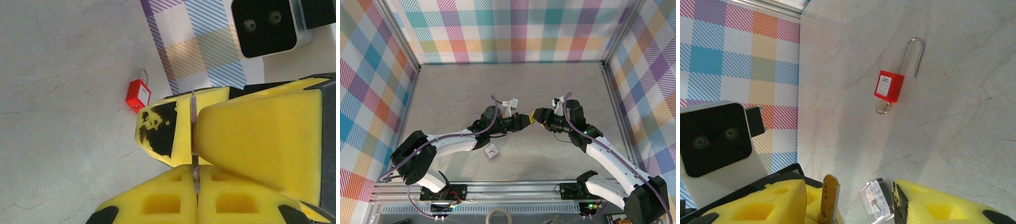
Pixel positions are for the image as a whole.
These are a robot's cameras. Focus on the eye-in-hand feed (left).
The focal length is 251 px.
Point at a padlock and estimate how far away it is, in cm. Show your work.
Location: (139, 95)
Edge pixels: (128, 88), (151, 94)
Span in pixels = √((151 − 128)² + (94 − 88)²) = 24 px
Actual span ≈ 4.3 cm
Distance from the camera = focal length × actual span / span in pixels = 251 × 4.3 / 24 = 45.0 cm
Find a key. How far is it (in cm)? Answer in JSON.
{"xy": [194, 151], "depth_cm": 8.0}
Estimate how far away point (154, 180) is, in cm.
7.7
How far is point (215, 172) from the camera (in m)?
0.08
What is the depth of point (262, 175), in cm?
6.9
